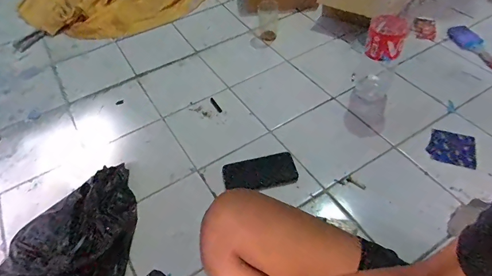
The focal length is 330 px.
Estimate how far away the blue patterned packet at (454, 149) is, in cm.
75.6
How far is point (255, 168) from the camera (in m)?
0.735
